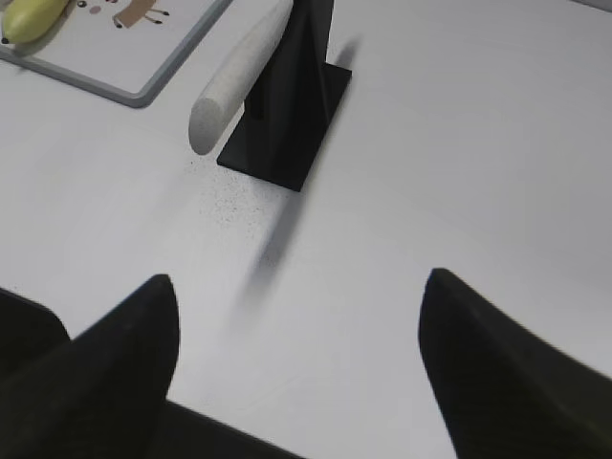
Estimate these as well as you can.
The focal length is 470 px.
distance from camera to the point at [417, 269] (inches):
14.7
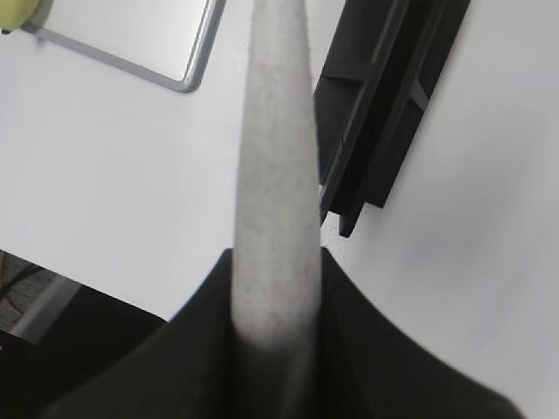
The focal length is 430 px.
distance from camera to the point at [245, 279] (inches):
3.4
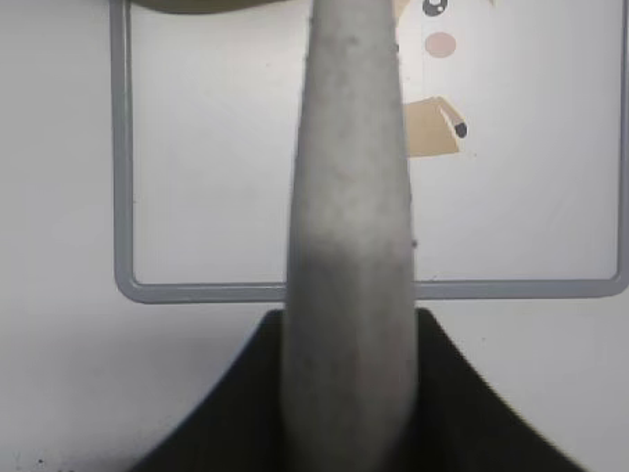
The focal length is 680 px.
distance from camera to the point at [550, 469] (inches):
2.8
